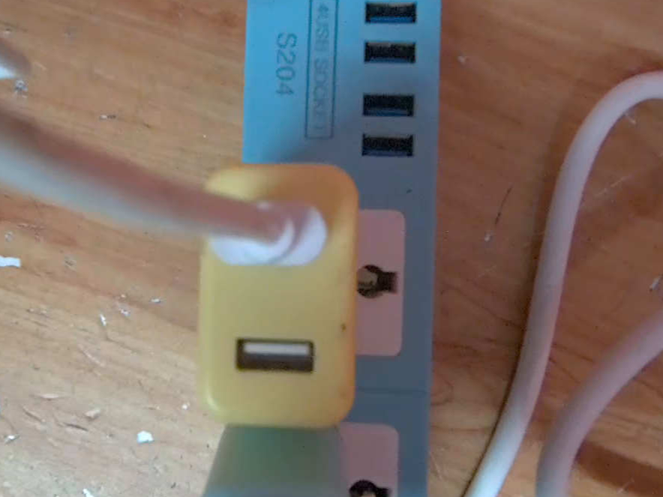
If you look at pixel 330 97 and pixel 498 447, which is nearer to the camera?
pixel 330 97

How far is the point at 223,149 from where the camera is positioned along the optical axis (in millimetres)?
156

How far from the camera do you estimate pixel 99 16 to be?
0.155 m

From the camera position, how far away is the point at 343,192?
9.4 cm

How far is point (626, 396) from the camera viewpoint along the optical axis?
16.3 centimetres

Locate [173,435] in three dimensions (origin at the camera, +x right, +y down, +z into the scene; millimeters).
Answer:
(-51, 55, 154)

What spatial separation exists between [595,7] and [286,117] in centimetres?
10.5

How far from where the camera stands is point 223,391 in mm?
90

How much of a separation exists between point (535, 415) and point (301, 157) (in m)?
0.104

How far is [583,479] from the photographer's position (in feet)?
0.533

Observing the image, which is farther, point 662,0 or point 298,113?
point 662,0

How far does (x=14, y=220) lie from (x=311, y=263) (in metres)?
0.116

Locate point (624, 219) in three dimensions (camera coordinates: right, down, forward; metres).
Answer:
(0.087, -0.008, 0.164)

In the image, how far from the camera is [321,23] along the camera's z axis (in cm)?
13.0

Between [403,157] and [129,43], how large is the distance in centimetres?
9.5

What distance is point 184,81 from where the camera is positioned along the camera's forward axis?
15.6 centimetres

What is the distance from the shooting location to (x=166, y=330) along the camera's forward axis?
6.08 inches

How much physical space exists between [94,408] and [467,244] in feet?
0.415

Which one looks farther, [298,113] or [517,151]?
[517,151]

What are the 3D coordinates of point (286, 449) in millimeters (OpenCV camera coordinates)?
(-9, 33, 89)
